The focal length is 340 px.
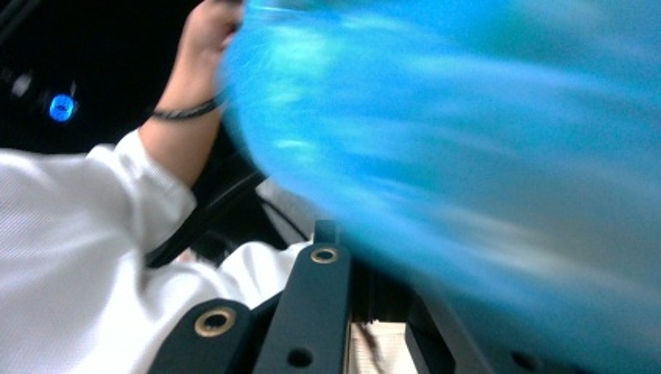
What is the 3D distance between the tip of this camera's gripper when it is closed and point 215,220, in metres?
0.398

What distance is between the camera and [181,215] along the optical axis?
1.455 ft

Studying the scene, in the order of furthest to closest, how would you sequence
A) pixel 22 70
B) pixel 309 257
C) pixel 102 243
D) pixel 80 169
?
pixel 22 70 > pixel 80 169 > pixel 102 243 > pixel 309 257

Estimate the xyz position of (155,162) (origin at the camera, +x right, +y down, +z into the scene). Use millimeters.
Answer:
(-214, -31, 414)

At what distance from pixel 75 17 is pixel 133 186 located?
899 millimetres

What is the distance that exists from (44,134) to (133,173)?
102.3 centimetres

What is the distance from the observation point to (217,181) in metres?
0.479

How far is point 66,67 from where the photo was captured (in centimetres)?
103.2

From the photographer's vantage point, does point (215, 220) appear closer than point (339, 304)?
No

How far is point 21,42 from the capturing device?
0.964 metres

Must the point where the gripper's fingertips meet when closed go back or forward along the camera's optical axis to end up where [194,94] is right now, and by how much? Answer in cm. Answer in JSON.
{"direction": "forward", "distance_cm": 26.8}

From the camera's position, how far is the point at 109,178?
1.240 ft

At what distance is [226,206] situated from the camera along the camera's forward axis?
1.546 feet

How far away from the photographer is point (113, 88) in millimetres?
1100

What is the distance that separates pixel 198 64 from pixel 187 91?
0.128 feet

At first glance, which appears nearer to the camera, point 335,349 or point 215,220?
point 335,349

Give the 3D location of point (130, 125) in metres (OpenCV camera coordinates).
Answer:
(-0.697, -0.220, 1.180)

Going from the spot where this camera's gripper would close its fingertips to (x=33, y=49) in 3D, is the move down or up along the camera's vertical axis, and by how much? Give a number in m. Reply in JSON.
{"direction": "up", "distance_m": 0.414}

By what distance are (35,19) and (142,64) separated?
0.272 m

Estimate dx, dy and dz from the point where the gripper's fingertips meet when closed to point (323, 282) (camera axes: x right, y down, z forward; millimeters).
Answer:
(-10, 9, -50)

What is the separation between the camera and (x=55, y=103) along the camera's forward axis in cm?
107.9

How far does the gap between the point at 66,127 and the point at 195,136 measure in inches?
40.26

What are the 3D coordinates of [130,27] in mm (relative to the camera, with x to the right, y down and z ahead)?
(-597, -483, 1007)

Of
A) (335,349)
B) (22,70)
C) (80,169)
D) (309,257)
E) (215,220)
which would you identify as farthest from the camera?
(22,70)

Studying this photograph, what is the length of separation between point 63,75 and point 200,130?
3.156 ft

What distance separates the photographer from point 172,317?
0.253 m
